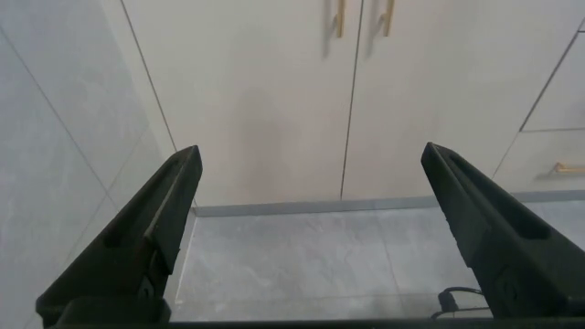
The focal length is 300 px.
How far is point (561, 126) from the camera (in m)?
0.696
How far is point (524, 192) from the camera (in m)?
0.862
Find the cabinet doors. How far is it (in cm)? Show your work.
Position in the image: (274, 82)
Edges: (164, 102), (349, 102)
Size in pixels = 349 - 164 = 185 px
Physical size ≈ 38.4 cm
Depth = focal length × physical size / size in pixels = 300 × 38.4 / 185 = 62.3 cm
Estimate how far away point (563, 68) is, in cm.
59.6
